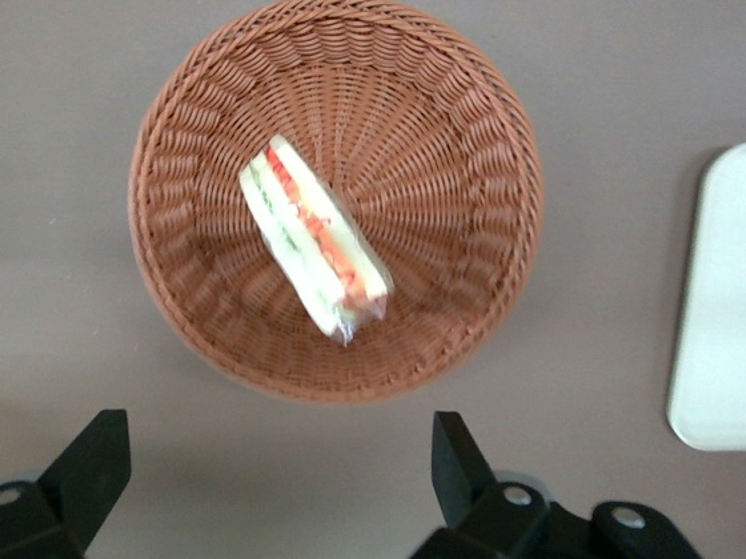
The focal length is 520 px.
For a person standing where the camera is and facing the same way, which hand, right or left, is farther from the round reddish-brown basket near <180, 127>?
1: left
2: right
2
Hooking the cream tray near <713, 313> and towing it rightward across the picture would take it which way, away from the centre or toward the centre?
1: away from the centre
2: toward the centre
1
